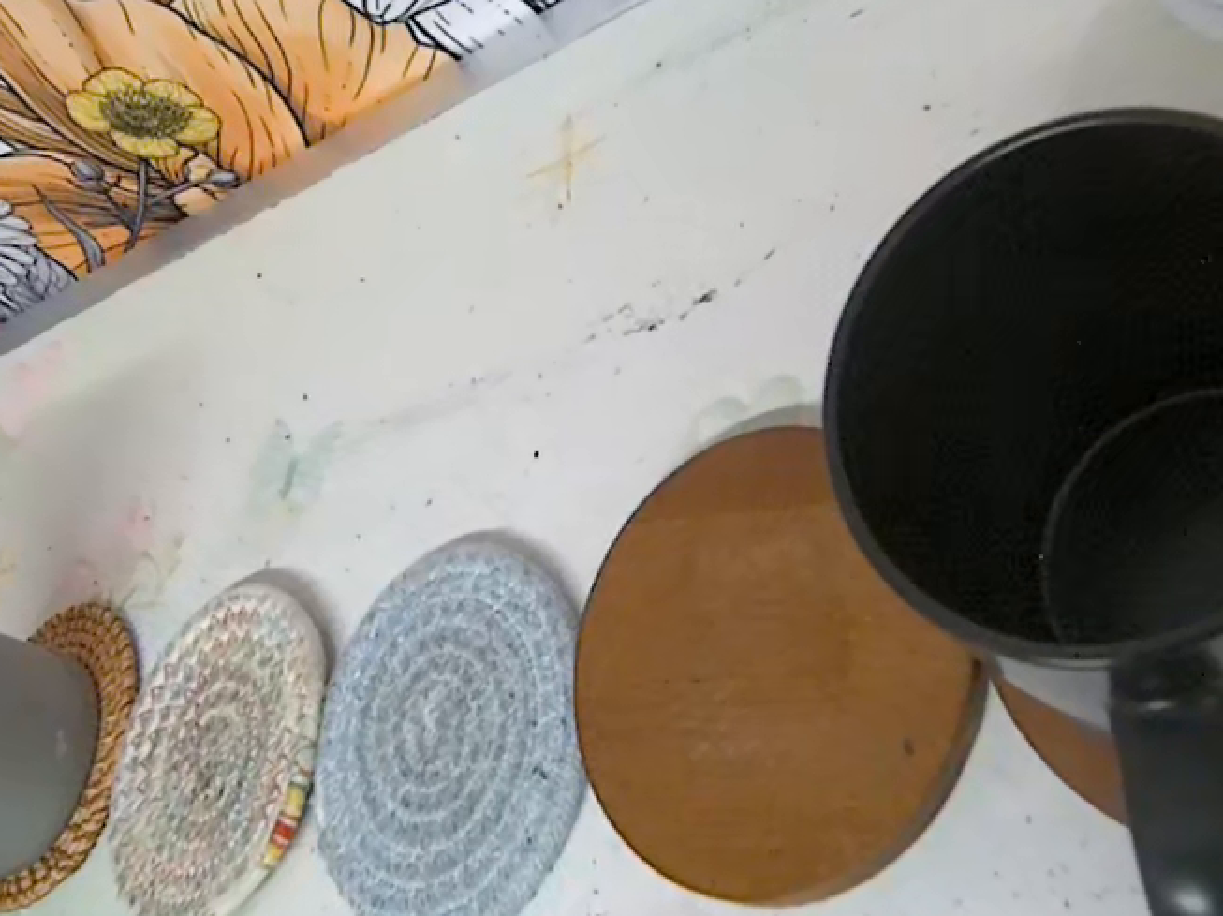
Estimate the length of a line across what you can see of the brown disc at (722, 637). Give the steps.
Real span ~ 10.6 cm
Edge pixels: (635, 513), (882, 867)
Apparent span = sqrt((882 - 635)**2 + (867 - 513)**2) = 432 px
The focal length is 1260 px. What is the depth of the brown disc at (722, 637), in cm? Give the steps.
Depth = focal length * real span / apparent span = 1260 * 10.6 / 432 = 30.9 cm
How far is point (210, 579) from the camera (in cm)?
47.0
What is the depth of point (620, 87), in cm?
44.0
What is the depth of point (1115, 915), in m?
0.249
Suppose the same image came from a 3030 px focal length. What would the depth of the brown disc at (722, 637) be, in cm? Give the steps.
Depth = focal length * real span / apparent span = 3030 * 10.6 / 432 = 74.3 cm
